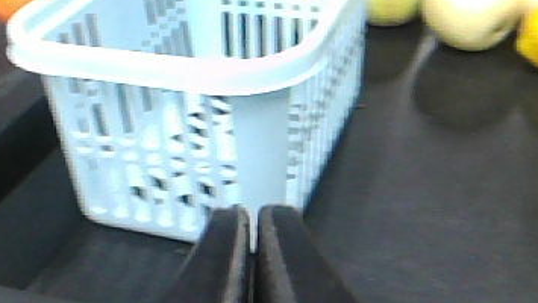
Operator: Under 200 millimetres from my fingertips to the basket? Write 1 for yes and 0 for no.
Robot: 0
